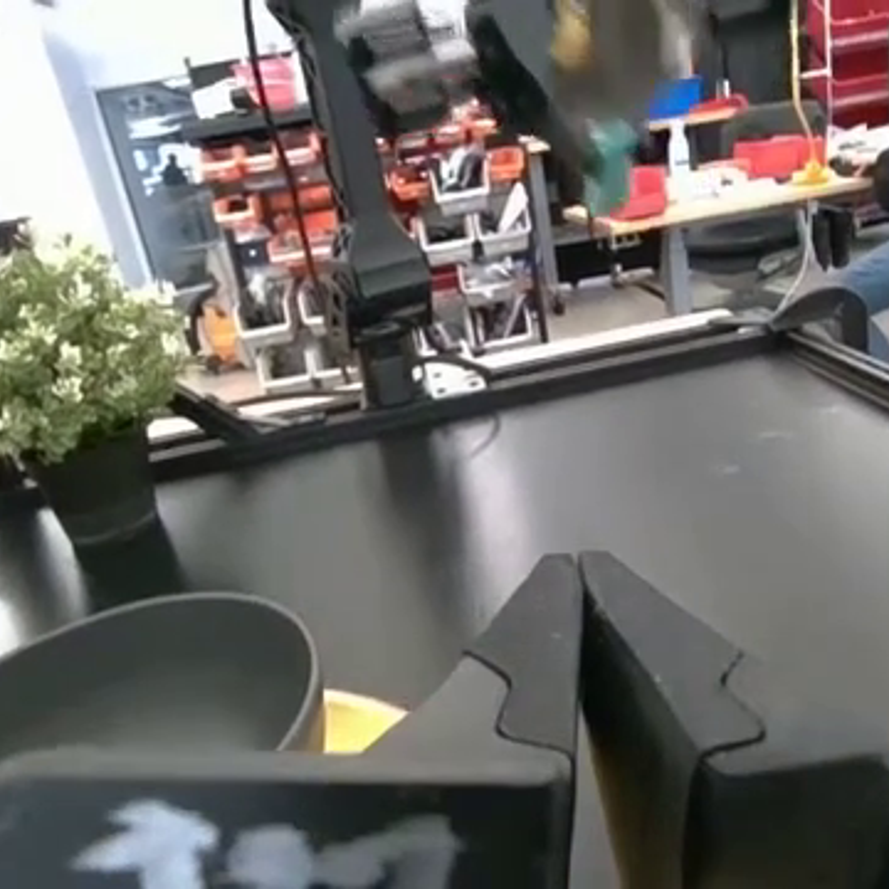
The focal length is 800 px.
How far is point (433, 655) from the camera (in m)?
0.387
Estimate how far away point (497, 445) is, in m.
0.621
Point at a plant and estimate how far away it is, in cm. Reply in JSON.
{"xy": [43, 346], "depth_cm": 48.2}
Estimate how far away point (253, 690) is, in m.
0.304
